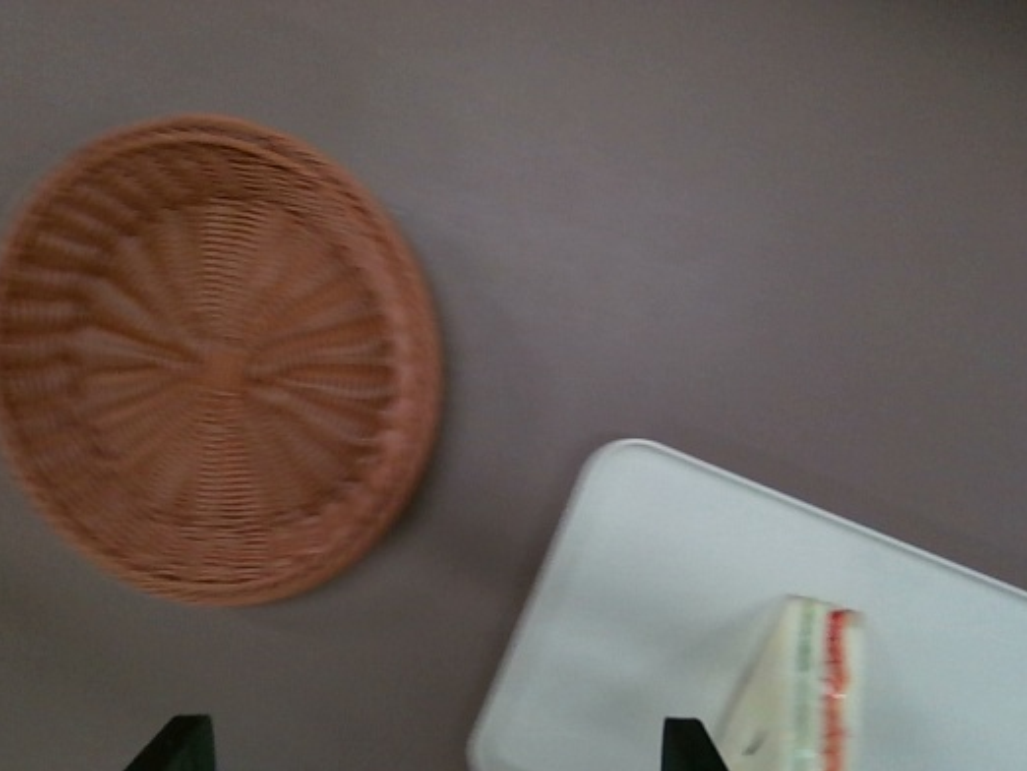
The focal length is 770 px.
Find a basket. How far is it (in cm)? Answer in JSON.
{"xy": [213, 353], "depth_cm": 50.2}
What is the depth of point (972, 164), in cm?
45.3
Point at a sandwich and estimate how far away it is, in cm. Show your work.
Pixel: (801, 699)
Edges: (727, 707), (858, 718)
Size in the image = √((858 − 727)² + (718 − 707)²) = 131 px
True size ≈ 8.1 cm
Depth = focal length × true size / size in the image = 770 × 8.1 / 131 = 47.6 cm
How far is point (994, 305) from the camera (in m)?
0.463
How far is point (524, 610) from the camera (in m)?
0.519
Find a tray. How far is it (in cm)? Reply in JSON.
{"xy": [654, 589], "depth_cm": 50.8}
